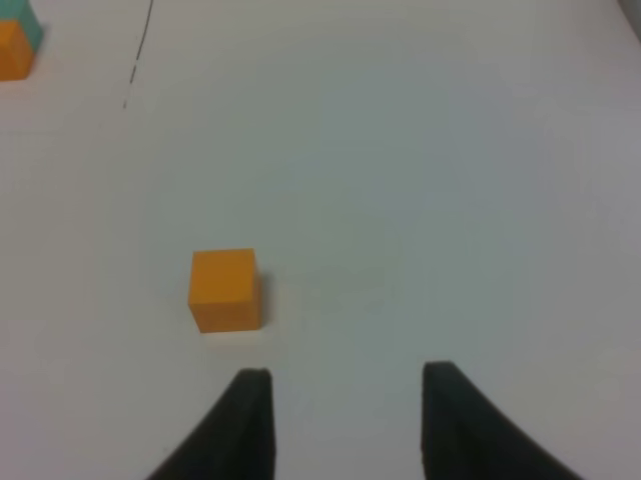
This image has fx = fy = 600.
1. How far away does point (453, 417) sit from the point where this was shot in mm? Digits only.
94
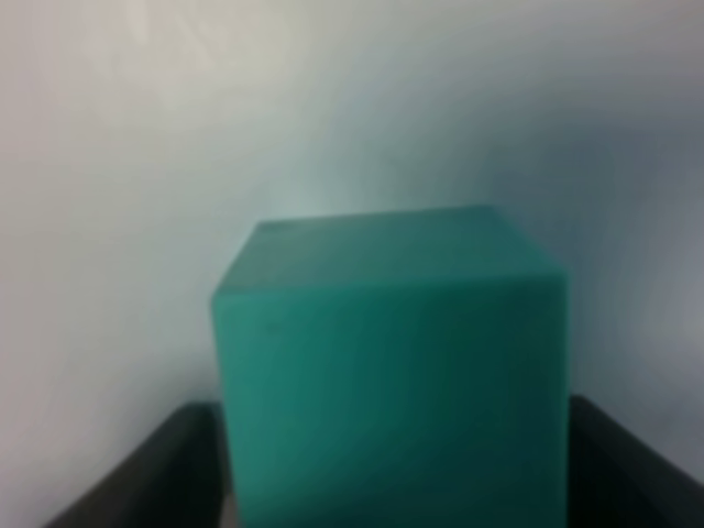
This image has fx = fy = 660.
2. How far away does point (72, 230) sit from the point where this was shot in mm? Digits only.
106
